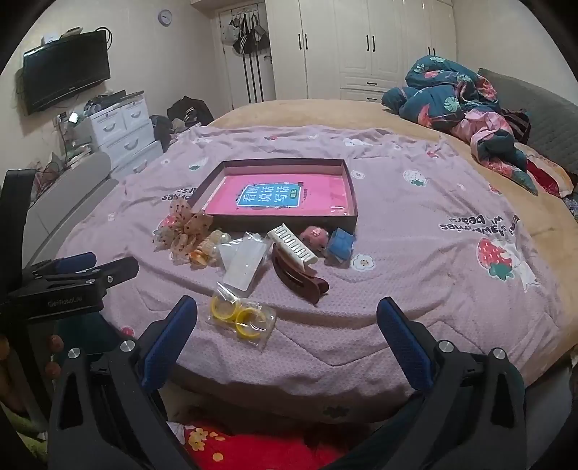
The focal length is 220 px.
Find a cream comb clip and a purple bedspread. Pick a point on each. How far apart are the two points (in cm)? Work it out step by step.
Cream comb clip: pixel (281, 235), depth ≈ 30.4 cm
Purple bedspread: pixel (442, 243), depth ≈ 30.0 cm
Difference across the image ≈ 26.4 cm
Depth difference = 30.4 - 30.0 = 0.4 cm
Distance = √(difference across the image² + depth difference²) = √(26.4² + 0.4²) = 26.4 cm
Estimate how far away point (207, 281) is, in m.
0.29
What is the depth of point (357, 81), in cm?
209.3
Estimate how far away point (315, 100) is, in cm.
151.6
